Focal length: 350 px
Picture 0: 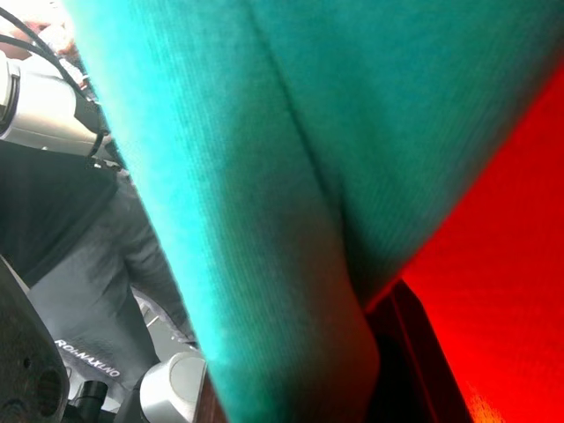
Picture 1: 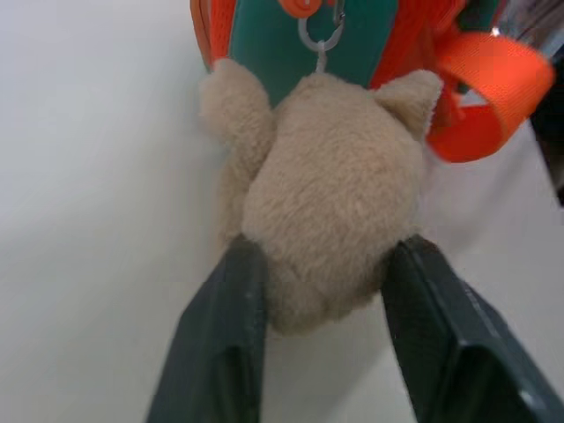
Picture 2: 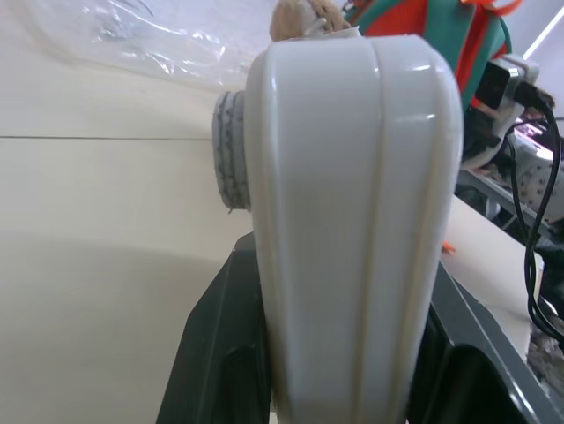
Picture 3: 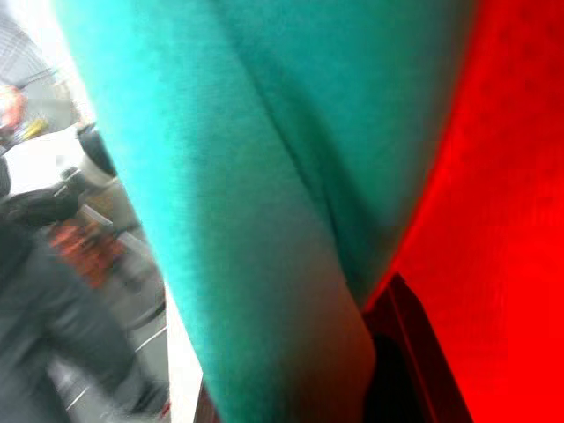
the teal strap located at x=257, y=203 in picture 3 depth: 62 millimetres
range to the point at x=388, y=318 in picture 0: 65 millimetres
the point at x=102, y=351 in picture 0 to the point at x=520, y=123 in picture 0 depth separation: 564 millimetres
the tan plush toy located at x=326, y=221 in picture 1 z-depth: 81 millimetres
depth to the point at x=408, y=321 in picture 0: 65 millimetres
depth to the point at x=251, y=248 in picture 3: 62 millimetres
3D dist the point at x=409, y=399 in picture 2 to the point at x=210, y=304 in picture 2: 39 millimetres
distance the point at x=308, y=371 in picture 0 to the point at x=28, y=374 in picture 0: 205 millimetres
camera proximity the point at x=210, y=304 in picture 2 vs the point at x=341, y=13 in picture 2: the point at x=210, y=304 in picture 2
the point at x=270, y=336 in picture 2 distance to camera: 60 millimetres
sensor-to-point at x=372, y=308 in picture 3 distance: 71 millimetres
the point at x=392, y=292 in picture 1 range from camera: 81 millimetres
